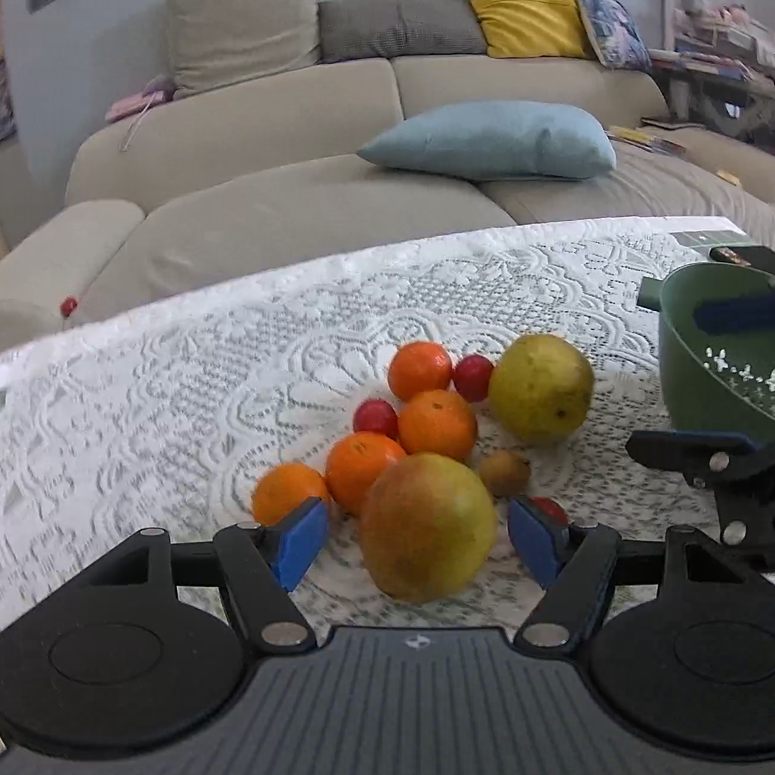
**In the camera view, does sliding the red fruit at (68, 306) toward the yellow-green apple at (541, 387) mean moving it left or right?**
right

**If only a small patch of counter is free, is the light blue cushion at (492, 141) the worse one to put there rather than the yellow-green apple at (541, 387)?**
yes

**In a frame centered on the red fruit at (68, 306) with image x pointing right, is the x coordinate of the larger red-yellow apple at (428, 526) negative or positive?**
positive

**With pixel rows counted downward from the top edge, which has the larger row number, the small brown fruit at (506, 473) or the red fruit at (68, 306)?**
the small brown fruit

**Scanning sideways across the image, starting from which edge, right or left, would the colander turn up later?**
left

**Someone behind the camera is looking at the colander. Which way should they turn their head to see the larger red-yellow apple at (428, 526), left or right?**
left

